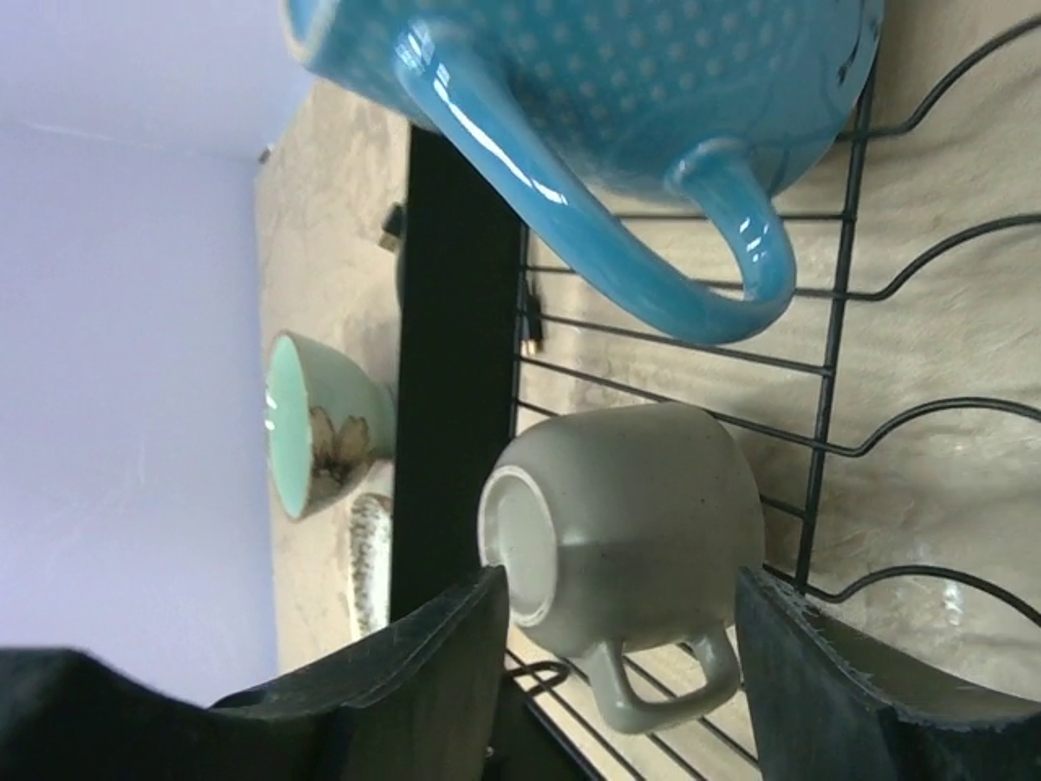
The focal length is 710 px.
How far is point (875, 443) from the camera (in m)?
0.163
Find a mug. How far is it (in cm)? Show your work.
Pixel: (622, 511)
Endpoints: (597, 412), (660, 728)
Size in the image = √((660 − 597)² + (728 − 412)²) = 322 px
True size ≈ 7.5 cm
Distance = focal length × true size ÷ size in the image = 710 × 7.5 ÷ 322 = 16.5 cm
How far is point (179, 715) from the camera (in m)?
0.041
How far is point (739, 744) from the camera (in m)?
0.217
